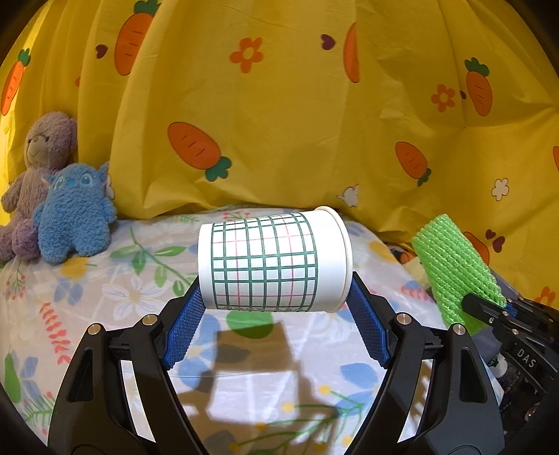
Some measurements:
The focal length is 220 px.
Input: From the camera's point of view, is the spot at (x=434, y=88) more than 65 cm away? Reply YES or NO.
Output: NO
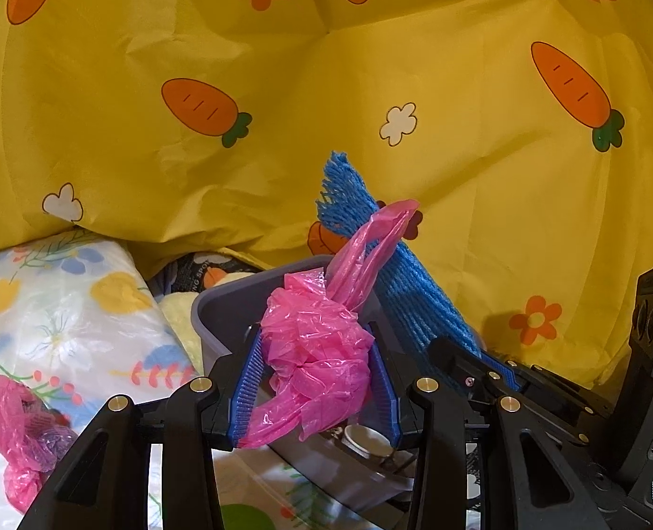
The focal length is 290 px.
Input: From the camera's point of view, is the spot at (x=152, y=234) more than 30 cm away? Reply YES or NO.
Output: YES
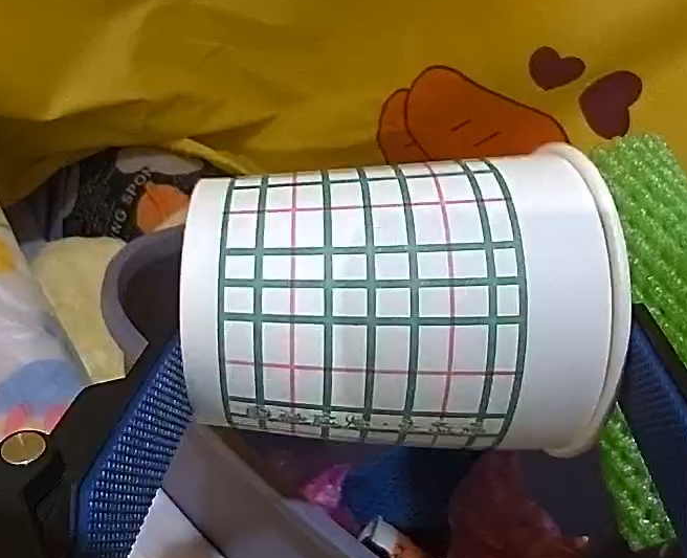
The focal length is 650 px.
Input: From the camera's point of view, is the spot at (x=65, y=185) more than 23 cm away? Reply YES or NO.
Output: YES
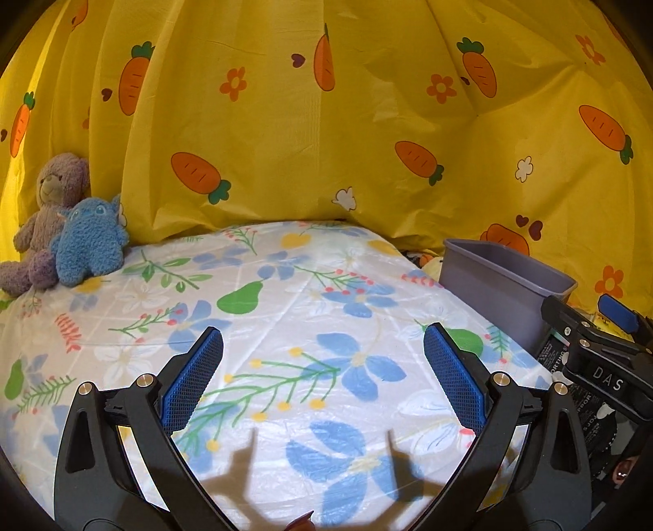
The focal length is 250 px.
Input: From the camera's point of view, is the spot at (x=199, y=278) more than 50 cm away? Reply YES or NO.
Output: NO
